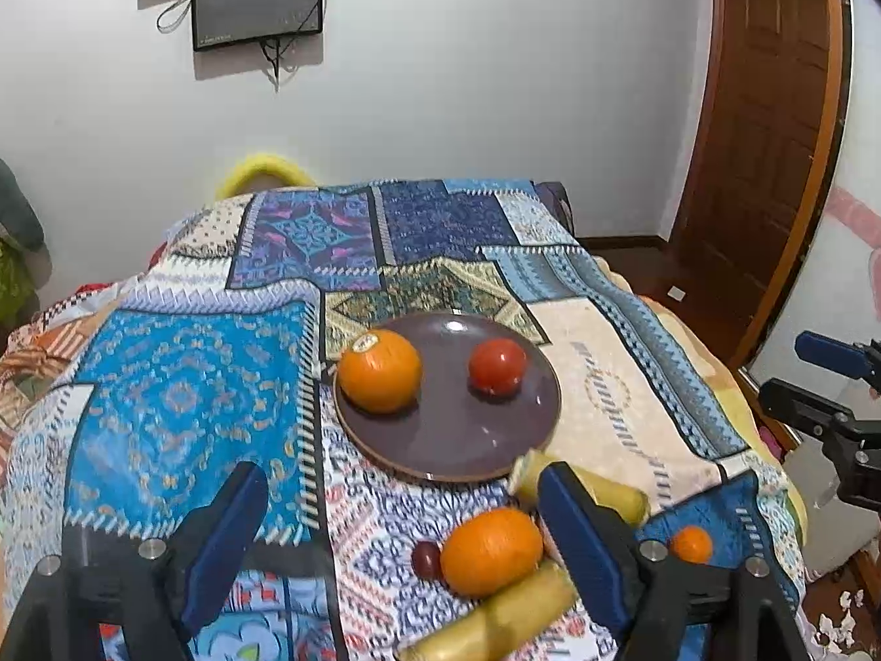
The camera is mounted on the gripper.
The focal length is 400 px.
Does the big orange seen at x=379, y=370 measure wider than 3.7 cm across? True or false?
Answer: true
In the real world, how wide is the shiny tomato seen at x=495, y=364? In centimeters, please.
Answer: Just about 4.9 cm.
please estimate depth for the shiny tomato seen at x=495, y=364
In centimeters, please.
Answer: Estimated at 32.9 cm.
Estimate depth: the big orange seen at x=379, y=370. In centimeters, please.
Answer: Approximately 30.6 cm.
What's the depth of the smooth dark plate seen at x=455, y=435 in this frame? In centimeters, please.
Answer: Approximately 32.0 cm.
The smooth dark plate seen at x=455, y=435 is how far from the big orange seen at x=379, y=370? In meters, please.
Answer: About 0.081 m, straight-line.
